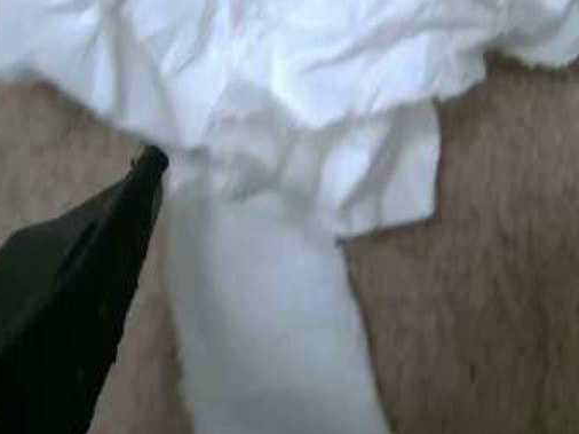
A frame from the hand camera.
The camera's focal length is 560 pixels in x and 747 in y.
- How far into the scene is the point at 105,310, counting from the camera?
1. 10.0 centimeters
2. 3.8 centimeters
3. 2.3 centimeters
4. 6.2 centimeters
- 1
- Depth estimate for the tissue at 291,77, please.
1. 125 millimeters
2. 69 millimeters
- 1
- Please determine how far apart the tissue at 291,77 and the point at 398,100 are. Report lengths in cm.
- 2.4 centimeters.
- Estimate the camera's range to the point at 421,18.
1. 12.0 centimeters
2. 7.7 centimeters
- 1
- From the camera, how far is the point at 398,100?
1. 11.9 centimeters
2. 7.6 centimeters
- 1
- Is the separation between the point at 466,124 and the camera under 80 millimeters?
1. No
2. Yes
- 1
